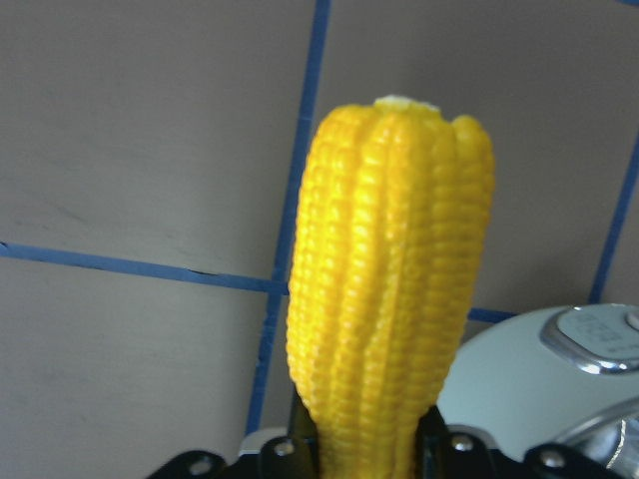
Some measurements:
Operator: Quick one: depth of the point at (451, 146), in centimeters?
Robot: Approximately 11.5 cm.
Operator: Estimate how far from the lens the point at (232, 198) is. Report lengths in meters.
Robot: Approximately 0.322 m.
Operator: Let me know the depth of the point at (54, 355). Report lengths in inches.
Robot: Approximately 13.2 in.
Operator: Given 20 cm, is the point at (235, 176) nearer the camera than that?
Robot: Nope.
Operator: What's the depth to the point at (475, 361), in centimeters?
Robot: Approximately 29.8 cm.
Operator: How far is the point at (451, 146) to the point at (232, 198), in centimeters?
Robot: Approximately 22.8 cm.
